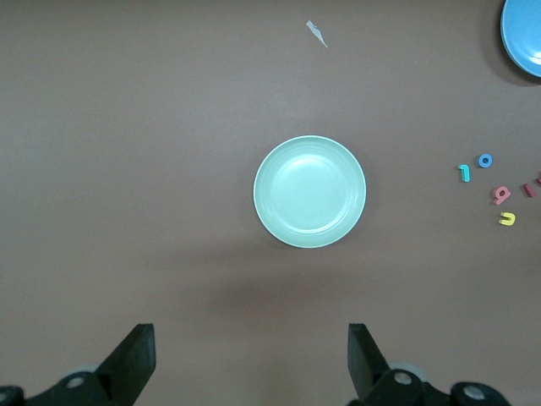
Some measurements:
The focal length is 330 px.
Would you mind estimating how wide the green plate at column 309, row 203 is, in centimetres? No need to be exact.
Approx. 20 cm
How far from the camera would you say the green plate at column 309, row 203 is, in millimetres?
Approx. 595 mm
